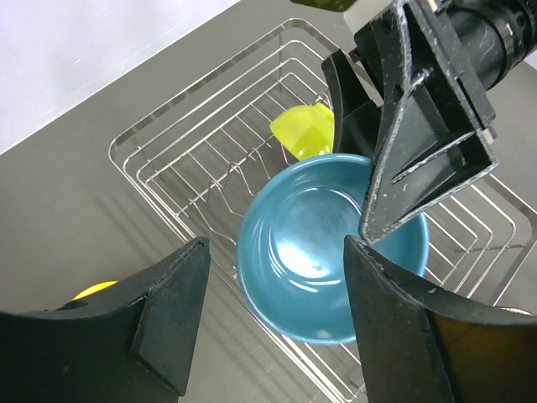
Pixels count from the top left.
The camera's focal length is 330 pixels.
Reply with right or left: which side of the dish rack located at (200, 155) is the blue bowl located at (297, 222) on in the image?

Right

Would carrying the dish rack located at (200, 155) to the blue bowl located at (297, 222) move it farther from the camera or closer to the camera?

Closer

